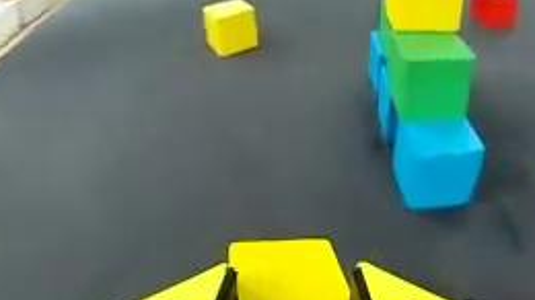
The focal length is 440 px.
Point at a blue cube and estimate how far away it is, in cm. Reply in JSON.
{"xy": [435, 153], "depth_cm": 16.4}
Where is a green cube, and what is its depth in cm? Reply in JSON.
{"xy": [431, 64], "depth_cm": 16.6}
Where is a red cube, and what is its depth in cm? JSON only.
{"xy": [494, 3], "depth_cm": 32.4}
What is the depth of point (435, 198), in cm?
17.4
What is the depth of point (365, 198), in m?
0.18
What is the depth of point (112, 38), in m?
0.35
